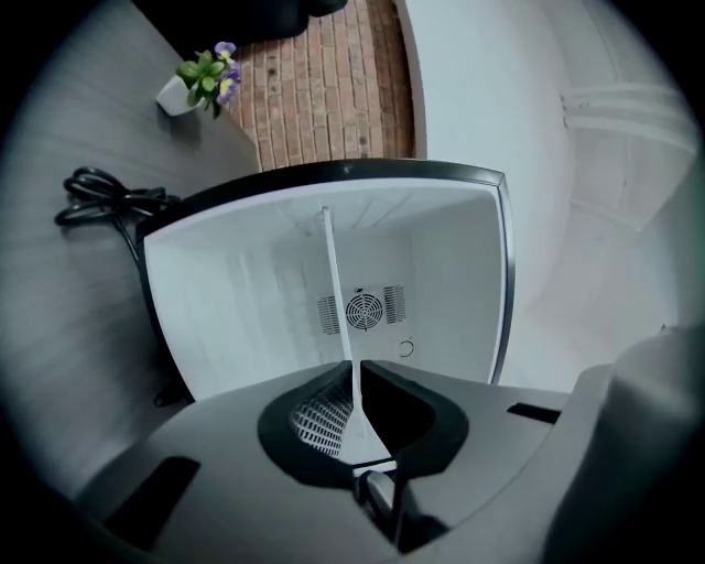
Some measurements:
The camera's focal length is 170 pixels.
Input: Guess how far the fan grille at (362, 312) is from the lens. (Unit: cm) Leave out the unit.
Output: 35.4
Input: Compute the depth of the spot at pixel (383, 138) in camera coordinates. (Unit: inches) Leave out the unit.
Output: 22.3
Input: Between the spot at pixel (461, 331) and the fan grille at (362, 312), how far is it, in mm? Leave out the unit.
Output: 194
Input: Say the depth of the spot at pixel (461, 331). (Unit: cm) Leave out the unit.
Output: 23.3
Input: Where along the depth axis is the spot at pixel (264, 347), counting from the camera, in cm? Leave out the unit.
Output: 33.9
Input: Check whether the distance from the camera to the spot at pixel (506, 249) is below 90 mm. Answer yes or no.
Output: No.
